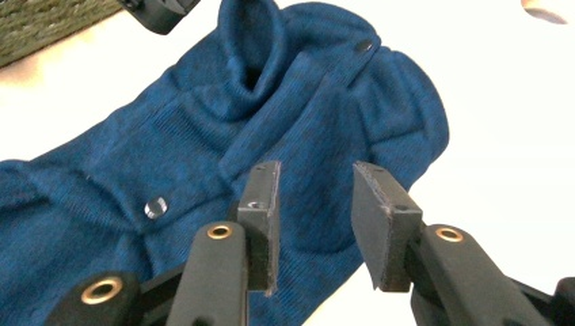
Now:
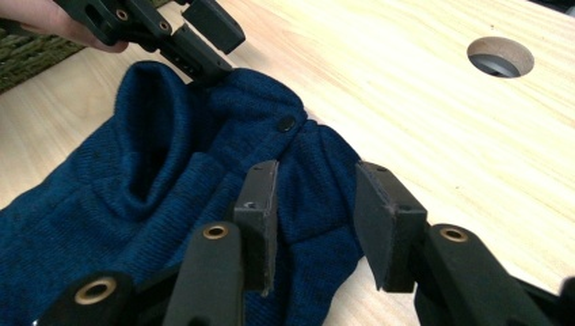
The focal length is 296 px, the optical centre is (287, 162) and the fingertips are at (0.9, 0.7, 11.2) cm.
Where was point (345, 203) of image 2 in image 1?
[419, 114]
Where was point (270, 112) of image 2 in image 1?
[348, 35]
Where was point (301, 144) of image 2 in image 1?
[378, 63]
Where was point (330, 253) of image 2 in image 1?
[407, 151]
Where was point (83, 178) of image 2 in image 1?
[184, 85]
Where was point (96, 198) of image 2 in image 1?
[197, 102]
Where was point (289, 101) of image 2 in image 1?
[365, 27]
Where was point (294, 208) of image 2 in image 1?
[376, 114]
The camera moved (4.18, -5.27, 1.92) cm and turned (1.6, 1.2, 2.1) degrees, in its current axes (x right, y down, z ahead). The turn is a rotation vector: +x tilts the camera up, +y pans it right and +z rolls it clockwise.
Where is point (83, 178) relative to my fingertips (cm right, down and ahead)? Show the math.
Same point in image 1: (184, 85)
Lens distortion: small
With the camera's turn undone = (184, 85) rotated by (-1.6, -1.2, -2.1) degrees = (175, 97)
Parallax in x = 175 − 83 = 92 px
Pixels from centre = 175 − 287 = -112 px
Depth = (focal length × move right − pixels from centre × move ahead) / parallax = (296 × 4.18 − (-112) × 1.92) / 92 = (1237.28 − (-215.04)) / 92 = 1452.32 / 92 = 15.8 cm
Right of the camera = (x − centre x) × depth / focal length = (83 − 287) × 15.8 / 296 = -10.9 cm
Down from the camera = (y − centre y) × depth / focal length = (178 − 162) × 15.8 / 296 = 0.9 cm
From the fingertips = (right, down, depth) − fingertips = (-10.9, 0.9, 15.8) − (0.9, 0.7, 11.2) = (-11.8, 0.2, 4.6) cm
Would closing now pinch that exact spot? no
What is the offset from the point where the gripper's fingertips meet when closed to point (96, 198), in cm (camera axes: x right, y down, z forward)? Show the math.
Same point in image 1: (197, 102)
Lens distortion: small
With the camera's turn undone = (197, 102) rotated by (-1.6, -1.2, -2.1) degrees = (189, 114)
Parallax in x = 189 − 96 = 93 px
Pixels from centre = 189 − 287 = -98 px
Depth = (focal length × move right − pixels from centre × move ahead) / parallax = (296 × 4.18 − (-98) × 1.92) / 93 = (1237.28 − (-188.16)) / 93 = 1425.44 / 93 = 15.3 cm
Right of the camera = (x − centre x) × depth / focal length = (96 − 287) × 15.3 / 296 = -9.9 cm
Down from the camera = (y − centre y) × depth / focal length = (198 − 162) × 15.3 / 296 = 1.9 cm
From the fingertips = (right, down, depth) − fingertips = (-9.9, 1.9, 15.3) − (0.9, 0.7, 11.2) = (-10.8, 1.2, 4.1) cm
Would closing now pinch that exact spot? no
